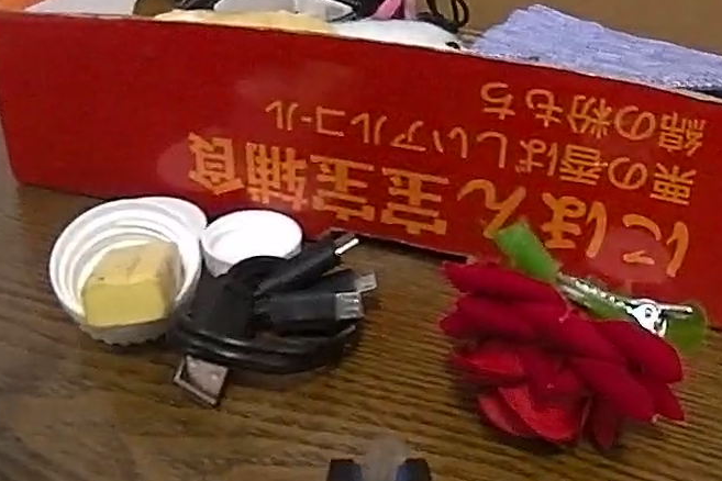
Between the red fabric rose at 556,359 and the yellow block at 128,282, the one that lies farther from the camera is the yellow block.
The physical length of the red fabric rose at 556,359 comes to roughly 5 cm.
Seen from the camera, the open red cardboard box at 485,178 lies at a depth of 22 cm.
